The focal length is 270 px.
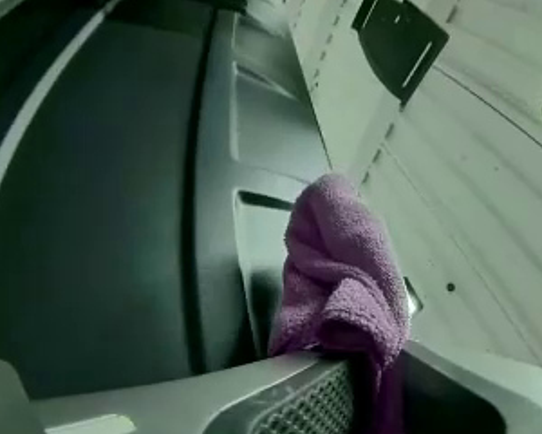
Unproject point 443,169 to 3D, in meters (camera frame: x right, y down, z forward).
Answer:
(0.990, -0.284, 1.360)

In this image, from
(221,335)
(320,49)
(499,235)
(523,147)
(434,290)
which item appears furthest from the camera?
(320,49)

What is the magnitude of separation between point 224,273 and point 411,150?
6.018ft

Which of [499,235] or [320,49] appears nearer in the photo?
[499,235]

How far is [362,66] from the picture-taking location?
226.3cm

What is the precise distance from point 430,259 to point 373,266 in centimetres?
166.1

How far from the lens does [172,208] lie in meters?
0.159

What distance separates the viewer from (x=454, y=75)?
48.75 inches

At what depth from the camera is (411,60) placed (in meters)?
0.285

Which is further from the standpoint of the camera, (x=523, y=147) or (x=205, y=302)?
(x=523, y=147)

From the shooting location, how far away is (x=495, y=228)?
1.010m

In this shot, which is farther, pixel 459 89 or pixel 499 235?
pixel 459 89

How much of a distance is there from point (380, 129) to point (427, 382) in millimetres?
2088

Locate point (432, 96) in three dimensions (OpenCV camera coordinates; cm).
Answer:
(97.6, -78.4, 142.1)

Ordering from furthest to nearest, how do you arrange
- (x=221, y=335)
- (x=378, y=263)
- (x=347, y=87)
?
(x=347, y=87) > (x=221, y=335) > (x=378, y=263)

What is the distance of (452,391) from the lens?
0.201 feet

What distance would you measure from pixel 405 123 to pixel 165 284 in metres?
1.951

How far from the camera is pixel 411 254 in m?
1.650

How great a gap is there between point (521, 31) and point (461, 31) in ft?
1.413

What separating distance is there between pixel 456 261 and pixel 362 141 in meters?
1.152

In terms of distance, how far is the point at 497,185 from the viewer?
99.7 centimetres

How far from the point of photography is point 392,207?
183.7 centimetres

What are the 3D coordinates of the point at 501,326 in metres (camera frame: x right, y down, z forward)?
(1.067, 0.582, 0.966)
